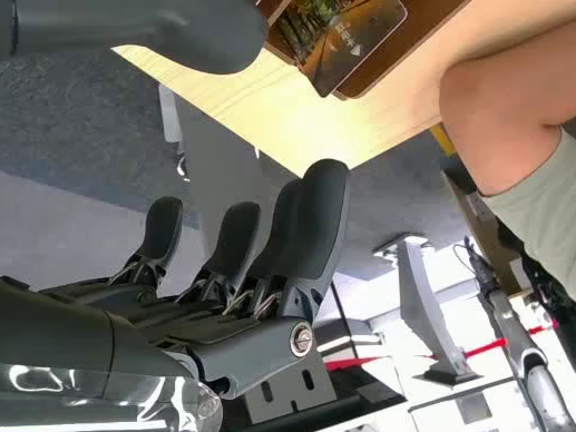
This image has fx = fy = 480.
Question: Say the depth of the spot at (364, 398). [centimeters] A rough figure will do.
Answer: 109 centimeters

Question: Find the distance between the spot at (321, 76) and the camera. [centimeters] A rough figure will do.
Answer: 22 centimeters

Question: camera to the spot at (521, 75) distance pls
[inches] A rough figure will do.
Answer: 17 inches

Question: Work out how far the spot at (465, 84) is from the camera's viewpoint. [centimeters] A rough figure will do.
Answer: 46 centimeters

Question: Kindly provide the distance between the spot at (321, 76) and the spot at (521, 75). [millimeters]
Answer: 304 millimeters

